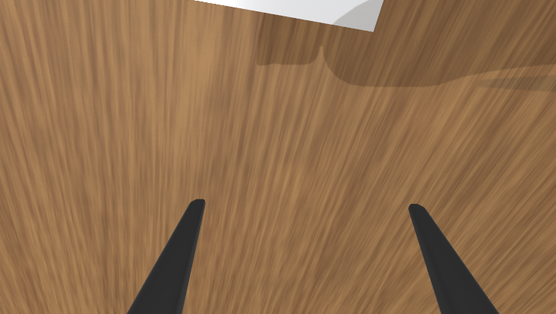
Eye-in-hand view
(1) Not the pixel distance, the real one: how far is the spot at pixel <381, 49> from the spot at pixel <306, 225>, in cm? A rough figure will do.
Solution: ~13 cm.
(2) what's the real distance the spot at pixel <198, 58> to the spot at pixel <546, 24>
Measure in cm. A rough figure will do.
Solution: ~17 cm.
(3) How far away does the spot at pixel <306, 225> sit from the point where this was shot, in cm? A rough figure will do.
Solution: ~25 cm.
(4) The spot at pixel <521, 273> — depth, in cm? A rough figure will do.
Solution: ~29 cm.
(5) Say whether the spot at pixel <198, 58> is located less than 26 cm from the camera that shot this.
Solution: Yes.
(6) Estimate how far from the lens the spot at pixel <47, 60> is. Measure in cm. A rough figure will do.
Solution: ~18 cm.
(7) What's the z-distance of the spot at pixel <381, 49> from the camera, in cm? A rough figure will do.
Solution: ~18 cm.
